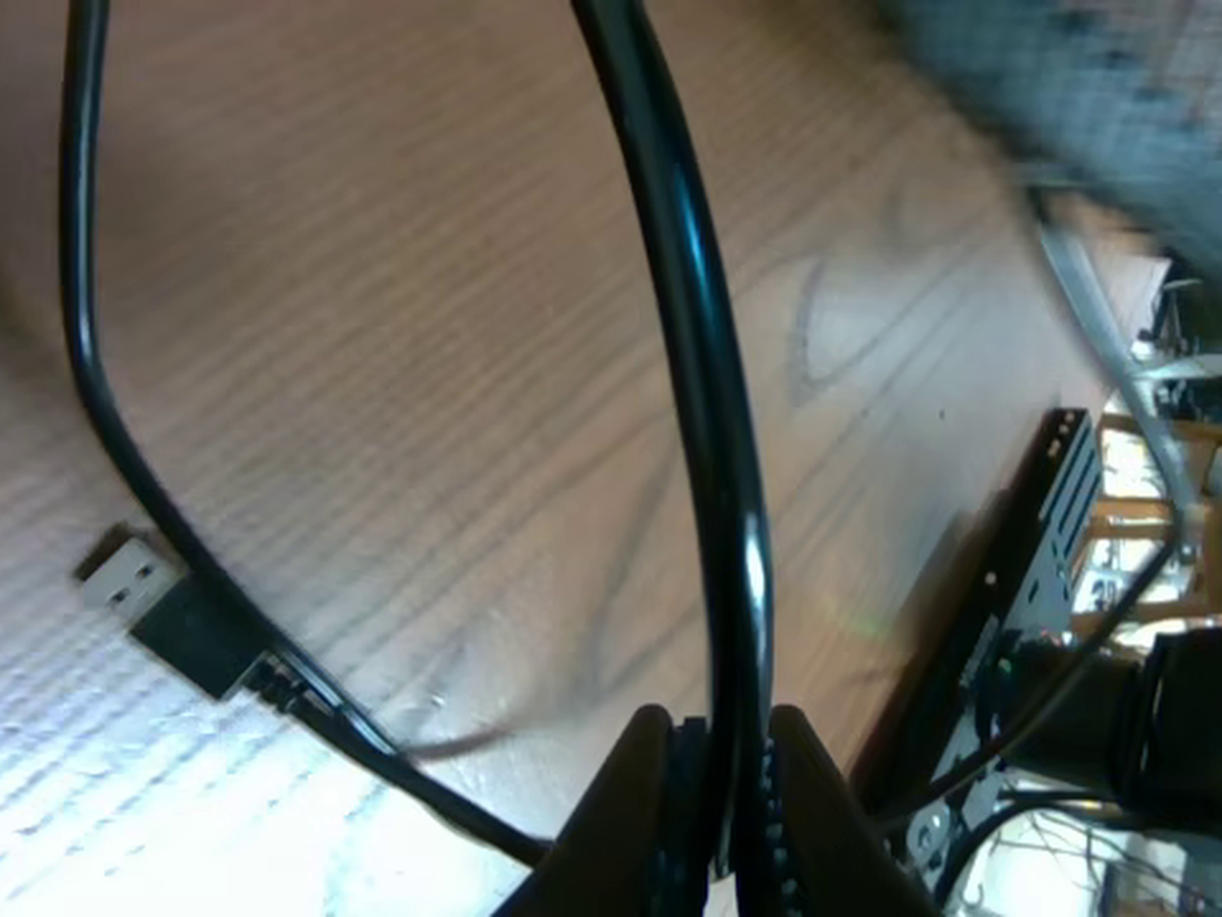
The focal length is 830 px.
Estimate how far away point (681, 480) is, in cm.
27.2
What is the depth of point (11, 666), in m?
0.143
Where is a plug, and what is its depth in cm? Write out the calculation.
Pixel: (202, 635)
Opposite edges: (89, 552), (251, 671)
Apparent size = √((251 − 89)² + (671 − 552)²) = 201 px
True size ≈ 3.9 cm
Depth = focal length × true size / apparent size = 830 × 3.9 / 201 = 16.1 cm
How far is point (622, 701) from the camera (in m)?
0.256
